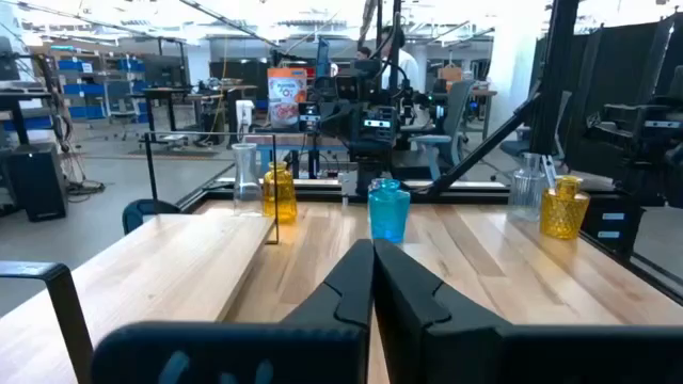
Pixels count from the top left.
**Question:** I'd like to know how much farther the spot at pixel (239, 193) is than the spot at pixel (236, 255) from where the camera is.
**Answer:** 0.26 meters.

**Question:** Could you tell me how far apart the spot at pixel (236, 255) and the spot at pixel (89, 152) really are?
**Answer:** 5.30 meters.

**Question:** How far does the camera sit from the spot at pixel (205, 102)?
**Answer:** 4.35 meters.

**Question:** Of the spot at pixel (367, 250) and the spot at pixel (204, 98), which sits deeper in the scene?
**Answer:** The spot at pixel (204, 98).

**Question:** The spot at pixel (45, 154) from the spot at pixel (239, 193), distance?
**Answer:** 3.01 meters.

**Question:** Which lies at the greater depth: the spot at pixel (45, 154) or the spot at pixel (89, 152)?
**Answer:** The spot at pixel (89, 152).

**Question:** Please determine how far apart the spot at pixel (205, 102) and the spot at pixel (204, 98) are.
**Answer:** 0.14 meters.

